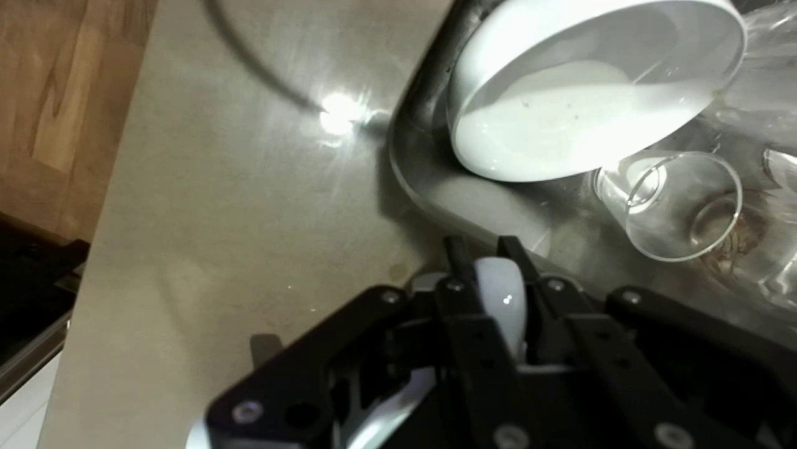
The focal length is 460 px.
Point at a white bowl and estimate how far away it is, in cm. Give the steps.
Position in the image: (585, 75)
Edges: (449, 90), (717, 90)
Size in pixels = 717 − 449 = 268 px
Actual size ≈ 15.8 cm
Distance = focal length × actual size / size in pixels = 460 × 15.8 / 268 = 27.1 cm
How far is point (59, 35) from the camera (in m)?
1.05
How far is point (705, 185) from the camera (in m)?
0.32
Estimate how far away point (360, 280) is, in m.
0.21
